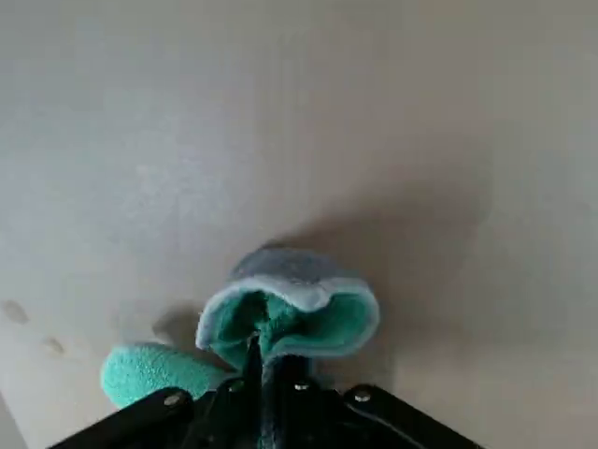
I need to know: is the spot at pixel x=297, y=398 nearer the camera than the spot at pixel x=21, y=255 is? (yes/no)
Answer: yes
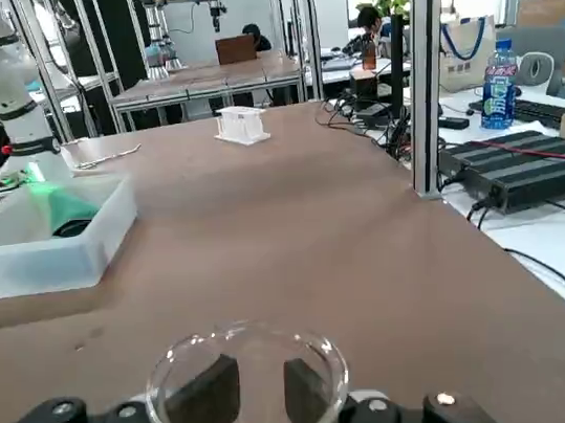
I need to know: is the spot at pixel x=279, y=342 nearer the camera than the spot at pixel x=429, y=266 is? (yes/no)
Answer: yes
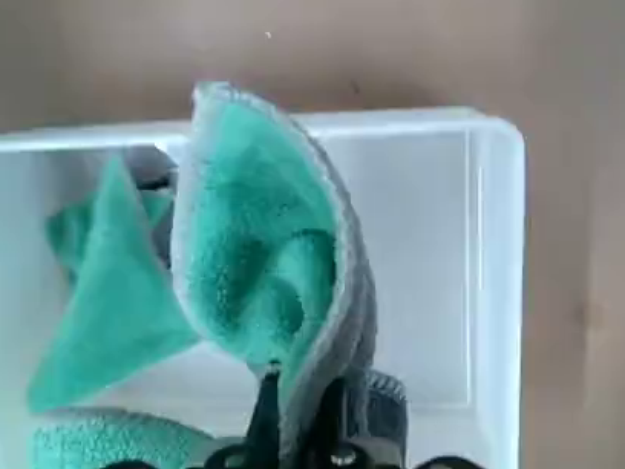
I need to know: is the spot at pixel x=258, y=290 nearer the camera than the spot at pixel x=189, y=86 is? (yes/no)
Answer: yes
